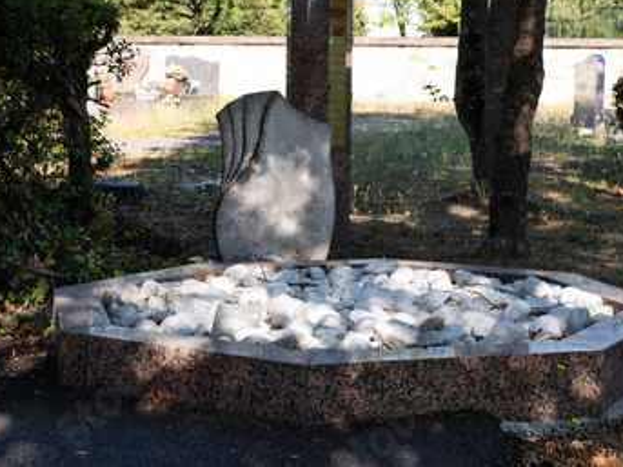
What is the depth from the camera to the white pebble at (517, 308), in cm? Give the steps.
Edges: (504, 310), (531, 310)
Actual span across the line of sight ~ 14.5 cm
Span in the image = 531 - 504 = 27 px
Focal length ~ 770 px
Distance = focal length * actual span / span in the image = 770 * 14.5 / 27 = 413.5 cm
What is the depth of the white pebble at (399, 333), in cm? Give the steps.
Edges: (375, 331), (419, 331)
Actual span across the line of sight ~ 20.5 cm
Span in the image = 419 - 375 = 44 px
Distance = focal length * actual span / span in the image = 770 * 20.5 / 44 = 358.8 cm
